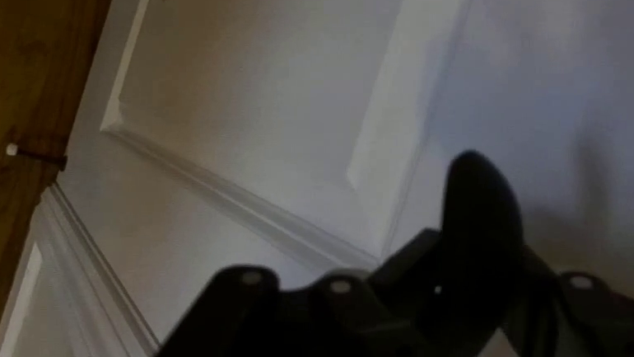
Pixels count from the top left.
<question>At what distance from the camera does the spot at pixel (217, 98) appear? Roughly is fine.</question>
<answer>47 cm.</answer>
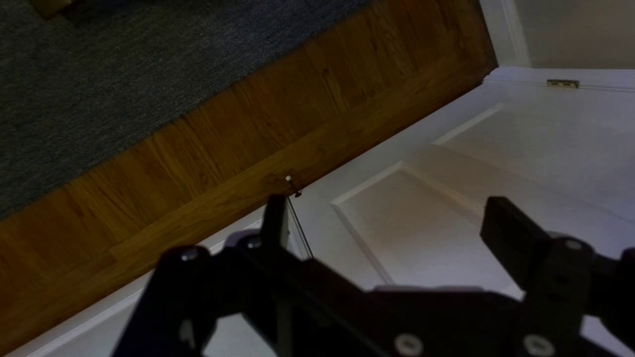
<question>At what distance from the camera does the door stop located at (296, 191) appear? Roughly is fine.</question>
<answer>127 cm.</answer>
